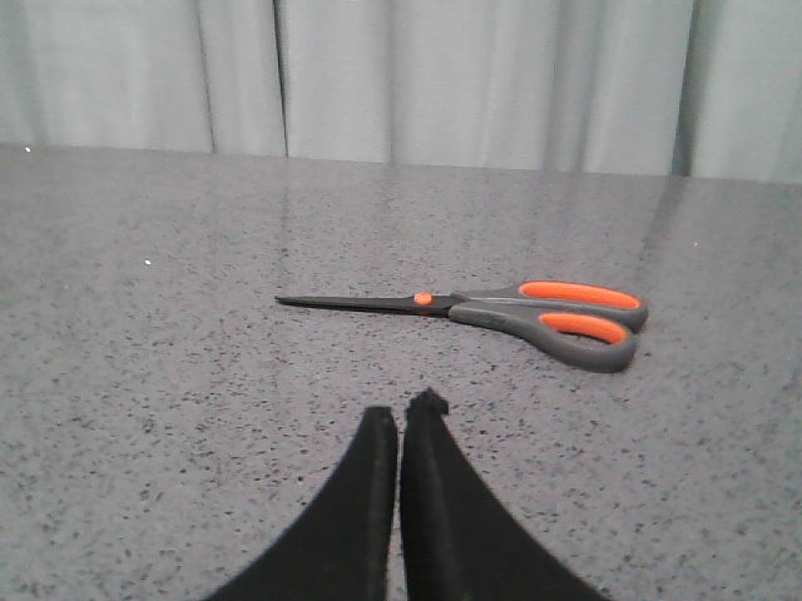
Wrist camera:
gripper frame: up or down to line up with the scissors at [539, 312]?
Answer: The gripper should go down.
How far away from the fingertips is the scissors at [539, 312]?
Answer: 22.6 centimetres in a straight line.
